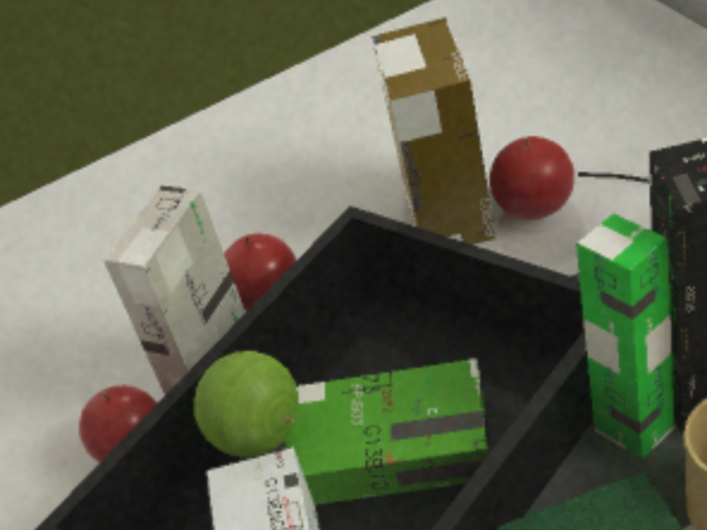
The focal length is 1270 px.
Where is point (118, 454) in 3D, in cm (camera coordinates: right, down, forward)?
(-17.1, 13.8, 91.5)

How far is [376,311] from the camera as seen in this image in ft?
3.538

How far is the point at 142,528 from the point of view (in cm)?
95.3

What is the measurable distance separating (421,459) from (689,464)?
18.8 centimetres

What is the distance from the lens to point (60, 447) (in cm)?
103.8

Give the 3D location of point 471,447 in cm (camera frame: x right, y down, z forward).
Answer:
(8.4, 13.0, 90.0)

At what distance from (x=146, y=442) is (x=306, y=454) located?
0.118 metres

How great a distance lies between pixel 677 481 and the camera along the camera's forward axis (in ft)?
2.926

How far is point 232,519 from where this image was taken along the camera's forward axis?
854 mm

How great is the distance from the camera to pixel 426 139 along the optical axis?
104.2cm

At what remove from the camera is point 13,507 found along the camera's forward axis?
1000mm

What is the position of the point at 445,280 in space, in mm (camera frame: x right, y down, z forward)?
(75, 13, 1040)

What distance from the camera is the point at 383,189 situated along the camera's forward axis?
3.953 ft

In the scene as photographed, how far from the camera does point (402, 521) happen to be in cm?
90.9
